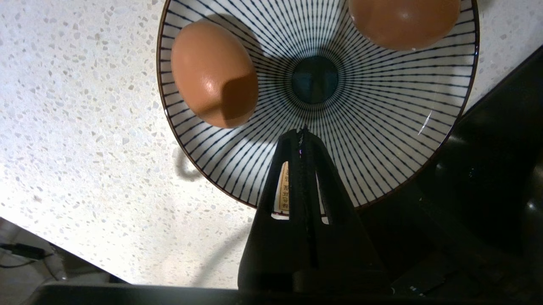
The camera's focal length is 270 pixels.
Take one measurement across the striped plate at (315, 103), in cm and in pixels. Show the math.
Real size ≈ 18.2 cm
Edge pixels: (163, 103), (465, 103)
Size in pixels = 465 − 163 = 302 px
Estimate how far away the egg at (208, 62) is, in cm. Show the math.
Real size ≈ 5.6 cm
Edge pixels: (189, 24), (240, 125)
Size in pixels = √((240 − 189)² + (125 − 24)²) = 113 px
Depth = focal length × real size / size in pixels = 270 × 5.6 / 113 = 13.4 cm
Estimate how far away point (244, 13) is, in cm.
15.7
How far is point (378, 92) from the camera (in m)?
0.178
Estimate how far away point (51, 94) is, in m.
0.177
